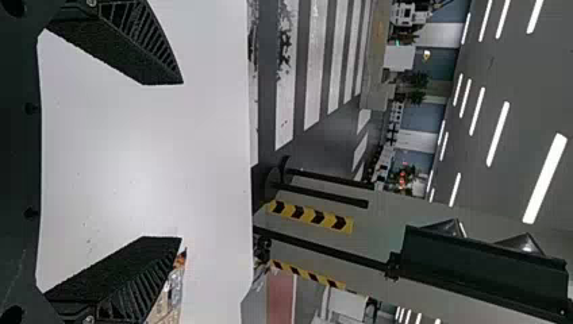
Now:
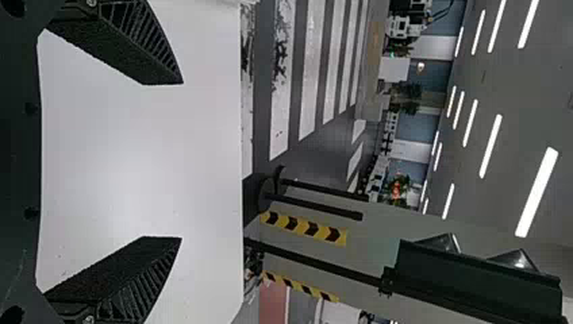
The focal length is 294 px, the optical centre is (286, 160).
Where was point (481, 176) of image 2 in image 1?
[488, 165]
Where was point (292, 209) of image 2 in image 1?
[298, 198]
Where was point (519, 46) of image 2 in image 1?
[528, 31]
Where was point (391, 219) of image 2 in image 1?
[397, 207]
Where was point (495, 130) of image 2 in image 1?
[502, 118]
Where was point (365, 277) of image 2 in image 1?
[371, 262]
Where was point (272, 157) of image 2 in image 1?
[277, 146]
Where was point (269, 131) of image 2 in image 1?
[274, 121]
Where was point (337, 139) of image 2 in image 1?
[342, 129]
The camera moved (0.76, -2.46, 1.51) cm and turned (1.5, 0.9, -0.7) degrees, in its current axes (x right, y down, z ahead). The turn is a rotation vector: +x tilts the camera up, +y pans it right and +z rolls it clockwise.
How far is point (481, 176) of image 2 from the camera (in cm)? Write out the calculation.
In image 1: (488, 165)
Lens distortion: small
Without the rotation = (488, 165) rotated by (-1.5, -0.9, 0.7) degrees = (481, 175)
Shift in y = 175 - 176 = -1 px, too small to triangulate
Estimated depth ~ 570.4 cm
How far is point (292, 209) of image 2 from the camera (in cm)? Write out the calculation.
In image 1: (298, 198)
Lens distortion: small
Without the rotation = (298, 198) rotated by (-1.5, -0.9, 0.7) degrees = (293, 206)
Shift in y = 206 - 209 = -3 px, too small to triangulate
Estimated depth ~ 280.7 cm
